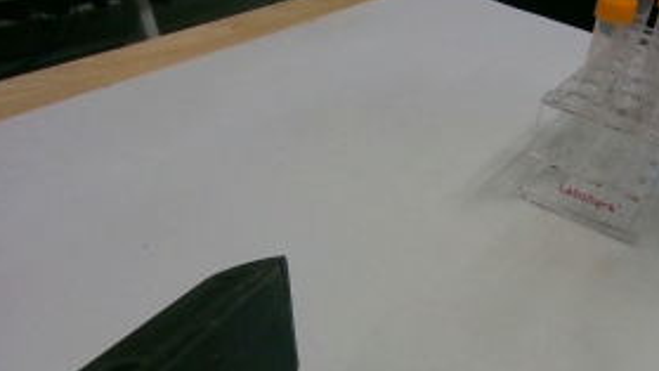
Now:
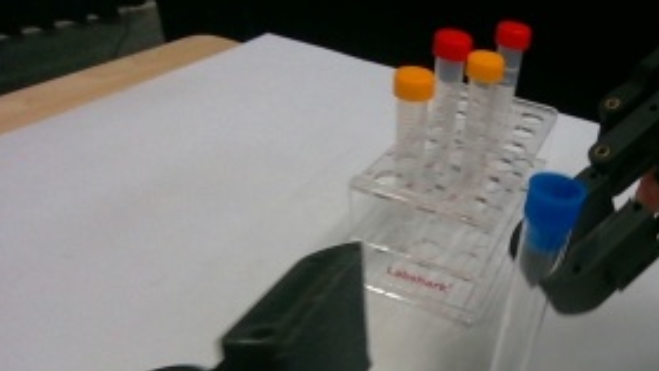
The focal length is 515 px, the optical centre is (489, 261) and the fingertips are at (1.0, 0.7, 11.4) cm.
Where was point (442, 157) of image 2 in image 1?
[625, 84]
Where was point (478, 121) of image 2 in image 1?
out of view
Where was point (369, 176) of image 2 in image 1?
[559, 93]
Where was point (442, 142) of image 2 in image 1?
[627, 71]
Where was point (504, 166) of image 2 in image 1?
out of view
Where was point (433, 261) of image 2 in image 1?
[606, 181]
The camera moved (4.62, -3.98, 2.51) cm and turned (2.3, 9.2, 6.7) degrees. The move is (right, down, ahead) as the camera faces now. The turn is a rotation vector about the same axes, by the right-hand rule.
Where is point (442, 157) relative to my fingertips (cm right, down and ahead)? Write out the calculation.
In image 1: (625, 84)
Lens distortion: small
Corrected for the turn = (625, 84) rotated by (-2.3, -9.2, -6.7) degrees = (519, 102)
Shift in x = 519 - 442 = 77 px
Pixels from centre = 519 - 489 = 30 px
Depth = (focal length * move right - pixels from centre * move ahead) / shift = (515 * 4.62 - 30 * 2.51) / 77 = (2379.3 - 75.3) / 77 = 2304 / 77 = 29.9 cm
Right of the camera = (x - centre x) * depth / focal length = (442 - 489) * 29.9 / 515 = -2.7 cm
Down from the camera = (y - centre y) * depth / focal length = (157 - 261) * 29.9 / 515 = -6.0 cm
Offset = (right, down, depth) - fingertips = (-2.7, -6.0, 29.9) - (1.0, 0.7, 11.4) = (-3.7, -6.7, 18.5) cm
Between the fingers? no
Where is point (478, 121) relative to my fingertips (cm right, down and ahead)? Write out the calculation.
In image 1: out of view, so can't triangulate
Estimated depth ≈ 31.9 cm
Right of the camera = (x - centre x) * depth / focal length = (478 - 489) * 31.9 / 515 = -0.7 cm
Down from the camera = (y - centre y) * depth / focal length = (121 - 261) * 31.9 / 515 = -8.7 cm
Offset = (right, down, depth) - fingertips = (-0.7, -8.7, 31.9) - (1.0, 0.7, 11.4) = (-1.7, -9.4, 20.5) cm
Between the fingers? no
